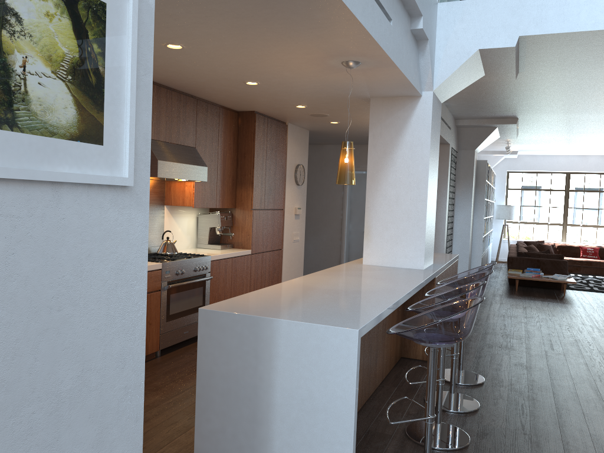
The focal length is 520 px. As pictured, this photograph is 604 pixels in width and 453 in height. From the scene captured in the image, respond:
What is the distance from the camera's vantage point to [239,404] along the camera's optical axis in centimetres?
276

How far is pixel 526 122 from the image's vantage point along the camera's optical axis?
9.15 meters

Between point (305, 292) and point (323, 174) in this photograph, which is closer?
point (305, 292)

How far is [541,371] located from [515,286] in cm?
562

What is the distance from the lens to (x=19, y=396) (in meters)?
1.04

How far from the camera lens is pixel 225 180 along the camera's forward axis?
6018mm

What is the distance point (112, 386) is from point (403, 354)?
4.08 m

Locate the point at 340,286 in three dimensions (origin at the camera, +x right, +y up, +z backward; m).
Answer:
(0.28, -0.43, -3.78)

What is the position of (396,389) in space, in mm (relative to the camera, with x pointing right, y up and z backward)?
(747, -1295, -4153)

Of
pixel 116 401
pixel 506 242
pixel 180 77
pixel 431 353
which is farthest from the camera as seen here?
pixel 506 242

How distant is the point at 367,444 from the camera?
3.19 metres

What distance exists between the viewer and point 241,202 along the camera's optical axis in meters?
6.25

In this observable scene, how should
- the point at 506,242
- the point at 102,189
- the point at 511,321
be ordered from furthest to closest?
1. the point at 506,242
2. the point at 511,321
3. the point at 102,189

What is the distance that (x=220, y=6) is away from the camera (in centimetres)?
284

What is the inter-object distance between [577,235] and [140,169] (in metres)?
15.2

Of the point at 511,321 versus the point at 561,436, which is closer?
the point at 561,436

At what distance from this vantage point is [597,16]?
4366 mm

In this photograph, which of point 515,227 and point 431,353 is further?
point 515,227

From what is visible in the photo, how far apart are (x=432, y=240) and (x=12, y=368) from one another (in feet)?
15.6

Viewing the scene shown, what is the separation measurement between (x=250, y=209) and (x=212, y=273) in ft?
3.56

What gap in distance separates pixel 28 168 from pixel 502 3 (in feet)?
15.4

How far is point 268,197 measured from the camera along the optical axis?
6558mm

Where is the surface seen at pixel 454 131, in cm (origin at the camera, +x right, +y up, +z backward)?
(265, 166, -909)
